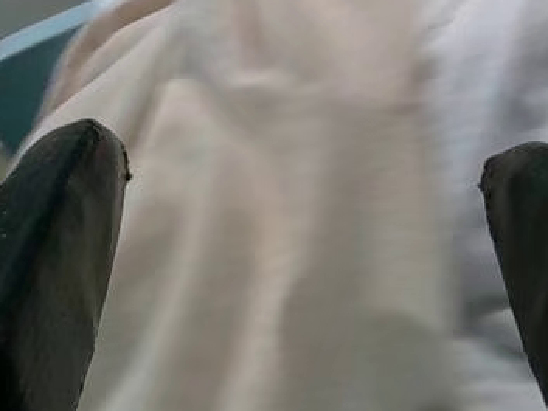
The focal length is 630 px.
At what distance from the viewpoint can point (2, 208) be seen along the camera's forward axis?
0.236 ft

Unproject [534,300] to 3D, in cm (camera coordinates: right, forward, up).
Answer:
(3.6, 8.9, -1.3)

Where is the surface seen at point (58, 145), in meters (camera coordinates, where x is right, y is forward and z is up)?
(-0.031, 0.087, 0.009)

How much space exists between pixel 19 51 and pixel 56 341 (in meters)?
0.288

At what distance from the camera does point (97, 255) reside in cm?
9.0

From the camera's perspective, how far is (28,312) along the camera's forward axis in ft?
0.207

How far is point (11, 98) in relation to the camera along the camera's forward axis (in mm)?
331

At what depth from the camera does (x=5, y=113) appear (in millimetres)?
335

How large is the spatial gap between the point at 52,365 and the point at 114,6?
0.192 meters

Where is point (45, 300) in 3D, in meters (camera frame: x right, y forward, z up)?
(-0.024, 0.067, -0.010)

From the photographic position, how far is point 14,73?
1.065 feet

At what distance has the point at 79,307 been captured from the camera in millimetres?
79

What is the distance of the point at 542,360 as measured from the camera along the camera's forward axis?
0.087 metres

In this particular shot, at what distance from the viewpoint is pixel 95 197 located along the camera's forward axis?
0.088m
